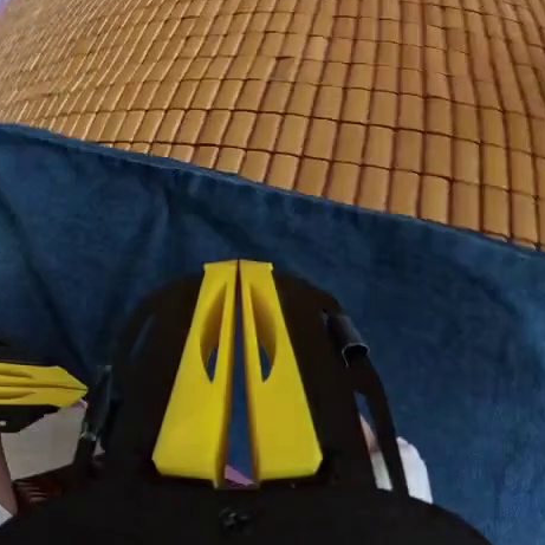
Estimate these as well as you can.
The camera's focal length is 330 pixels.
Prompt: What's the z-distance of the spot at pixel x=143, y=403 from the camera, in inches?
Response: About 2.7 in

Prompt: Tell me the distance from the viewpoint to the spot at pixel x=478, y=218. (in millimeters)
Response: About 237 mm

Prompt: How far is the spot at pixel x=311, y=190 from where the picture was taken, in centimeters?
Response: About 26.8 cm

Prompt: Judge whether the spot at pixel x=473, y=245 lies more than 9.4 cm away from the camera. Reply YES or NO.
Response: YES

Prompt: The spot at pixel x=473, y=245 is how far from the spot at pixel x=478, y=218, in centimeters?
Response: About 3.1 cm

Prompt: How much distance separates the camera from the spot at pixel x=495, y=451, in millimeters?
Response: About 196 mm

